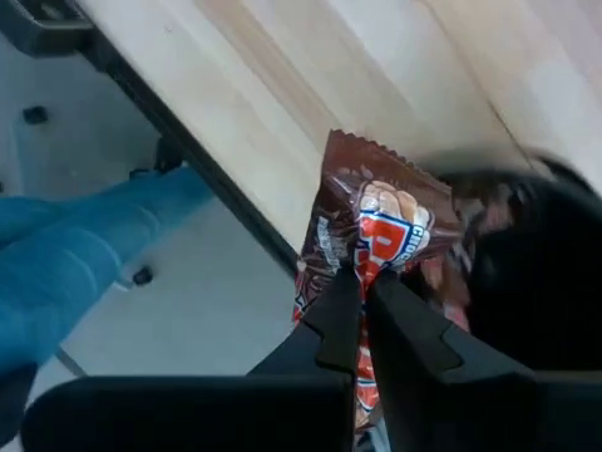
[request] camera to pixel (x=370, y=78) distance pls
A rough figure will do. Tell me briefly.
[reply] Estimated at 0.3 meters.
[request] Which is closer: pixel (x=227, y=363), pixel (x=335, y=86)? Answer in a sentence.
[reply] That would be pixel (x=335, y=86).
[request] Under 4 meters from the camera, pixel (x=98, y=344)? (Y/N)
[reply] Y.
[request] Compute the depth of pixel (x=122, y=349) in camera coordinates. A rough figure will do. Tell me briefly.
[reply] Close to 1.7 meters.
